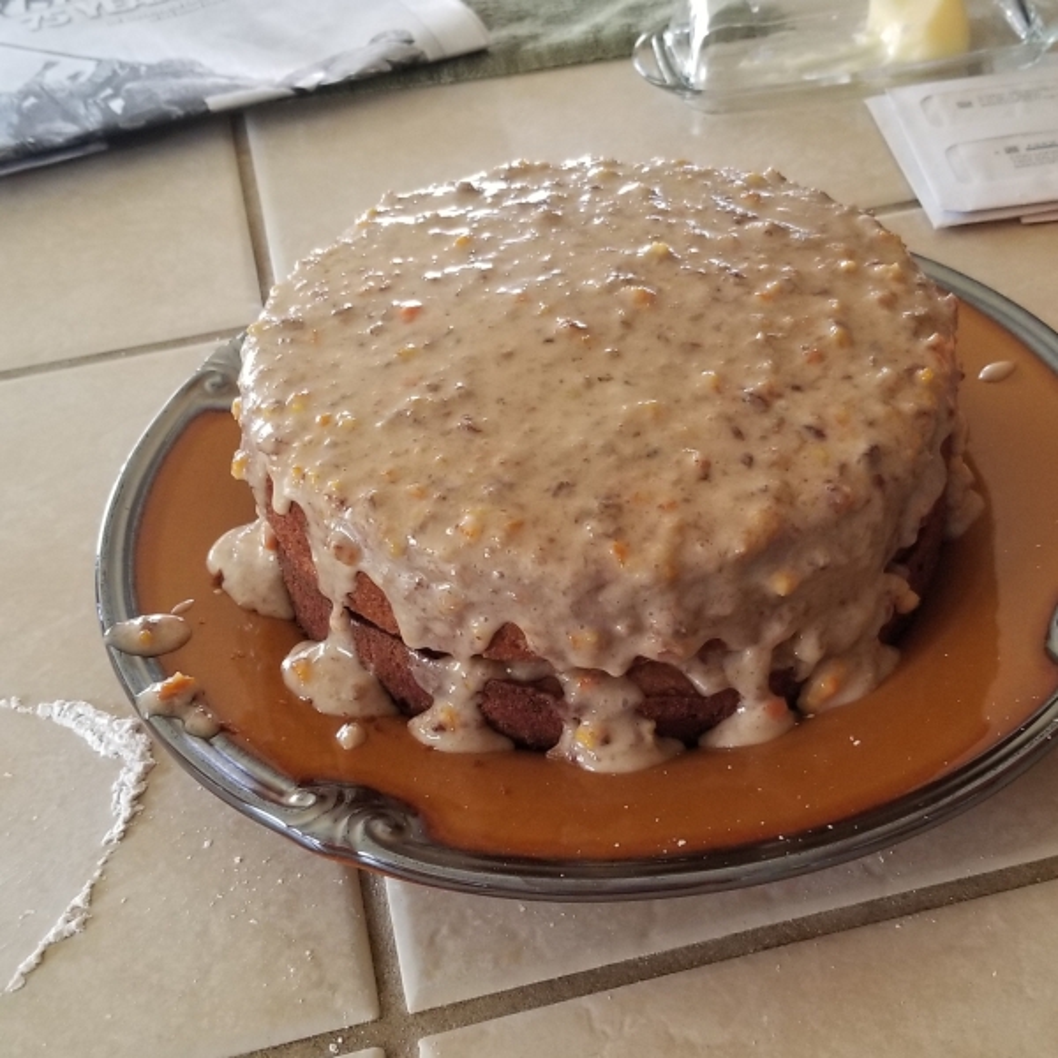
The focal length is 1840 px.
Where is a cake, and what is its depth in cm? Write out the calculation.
Position in the image: (596, 461)
Opposite edges: (210, 556), (956, 418)
Span in the image = √((956 − 210)² + (556 − 418)²) = 759 px
True span ≈ 23.5 cm
Depth = focal length × true span / span in the image = 1840 × 23.5 / 759 = 57.0 cm
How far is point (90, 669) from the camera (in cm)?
63.8
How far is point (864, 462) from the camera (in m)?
0.556
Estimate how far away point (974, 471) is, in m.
0.611
